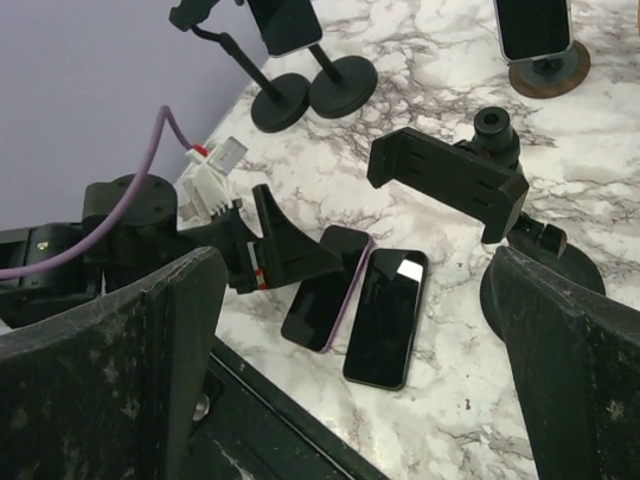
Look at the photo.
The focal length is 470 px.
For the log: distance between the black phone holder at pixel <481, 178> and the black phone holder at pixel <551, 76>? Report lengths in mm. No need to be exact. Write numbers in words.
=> three hundred ninety-seven millimetres
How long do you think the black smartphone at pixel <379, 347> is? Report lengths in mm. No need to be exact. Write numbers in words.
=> one hundred forty-four millimetres
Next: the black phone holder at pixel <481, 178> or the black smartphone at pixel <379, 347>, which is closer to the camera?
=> the black phone holder
